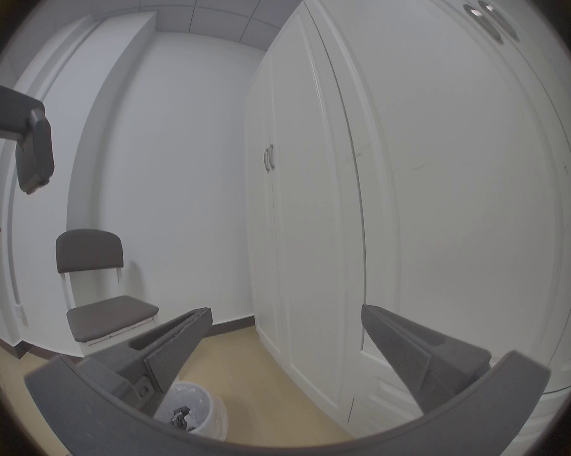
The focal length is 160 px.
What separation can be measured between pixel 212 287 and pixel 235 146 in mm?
1072

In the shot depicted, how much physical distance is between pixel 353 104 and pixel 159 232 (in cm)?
118.5

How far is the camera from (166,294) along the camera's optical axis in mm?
899

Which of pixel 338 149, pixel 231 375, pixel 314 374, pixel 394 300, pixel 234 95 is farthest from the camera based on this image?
pixel 234 95

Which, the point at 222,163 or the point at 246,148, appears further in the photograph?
the point at 222,163

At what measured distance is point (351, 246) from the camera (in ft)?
1.155

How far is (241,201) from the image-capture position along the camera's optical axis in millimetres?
1195

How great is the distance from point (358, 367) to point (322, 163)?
1.743ft

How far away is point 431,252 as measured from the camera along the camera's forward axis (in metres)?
0.207

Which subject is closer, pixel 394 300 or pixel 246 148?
pixel 394 300

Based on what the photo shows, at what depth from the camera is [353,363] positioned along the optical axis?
1.083 feet

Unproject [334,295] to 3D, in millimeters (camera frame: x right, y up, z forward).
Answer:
(127, -176, 400)

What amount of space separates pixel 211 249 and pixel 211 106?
114.8 cm

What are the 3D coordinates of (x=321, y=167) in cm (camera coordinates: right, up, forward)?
(9.5, 16.2, 42.1)

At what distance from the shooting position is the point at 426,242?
0.213 m

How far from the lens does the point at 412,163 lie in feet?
0.731

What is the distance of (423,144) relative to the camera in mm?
200

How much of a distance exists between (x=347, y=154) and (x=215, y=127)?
1202mm

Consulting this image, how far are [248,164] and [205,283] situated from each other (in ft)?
2.745

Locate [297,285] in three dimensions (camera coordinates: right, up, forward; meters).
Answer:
(0.042, -0.197, 0.545)

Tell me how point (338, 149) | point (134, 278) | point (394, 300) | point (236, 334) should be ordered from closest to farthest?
point (394, 300), point (338, 149), point (134, 278), point (236, 334)

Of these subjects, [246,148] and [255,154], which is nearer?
[255,154]

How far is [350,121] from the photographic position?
1.054 feet
